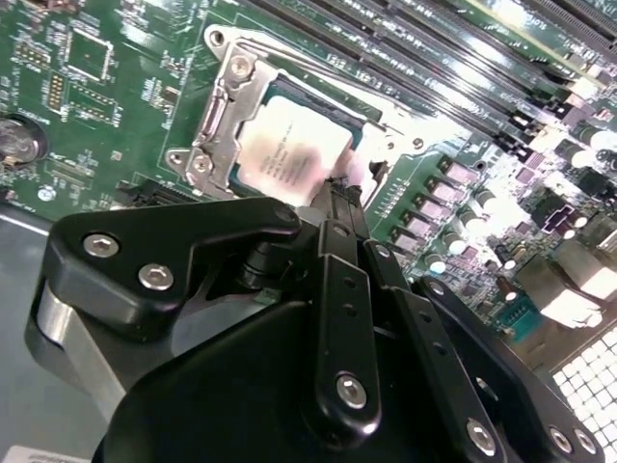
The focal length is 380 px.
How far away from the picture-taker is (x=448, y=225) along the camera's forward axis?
0.621 feet

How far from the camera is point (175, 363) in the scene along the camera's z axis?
0.212ft

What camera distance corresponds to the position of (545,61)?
0.15 m

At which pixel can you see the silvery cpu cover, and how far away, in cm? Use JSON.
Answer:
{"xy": [225, 109], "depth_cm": 15.7}

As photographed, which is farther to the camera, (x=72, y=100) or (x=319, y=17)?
(x=72, y=100)

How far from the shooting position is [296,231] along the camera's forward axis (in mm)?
111

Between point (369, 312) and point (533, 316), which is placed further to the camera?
point (533, 316)

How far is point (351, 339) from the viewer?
75 mm

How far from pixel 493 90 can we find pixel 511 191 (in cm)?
5.0

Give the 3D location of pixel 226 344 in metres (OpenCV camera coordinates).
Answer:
(-0.015, 0.022, 0.071)

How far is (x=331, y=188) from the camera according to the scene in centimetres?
15.5

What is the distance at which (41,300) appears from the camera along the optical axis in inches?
2.93

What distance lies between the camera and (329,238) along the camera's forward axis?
114 mm

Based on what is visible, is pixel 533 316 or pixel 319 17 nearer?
pixel 319 17

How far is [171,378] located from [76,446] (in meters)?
0.10

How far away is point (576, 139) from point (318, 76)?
0.12m

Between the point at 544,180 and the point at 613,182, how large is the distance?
0.089ft

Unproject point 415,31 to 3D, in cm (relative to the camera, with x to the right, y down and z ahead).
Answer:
(4.1, -7.5, 14.3)
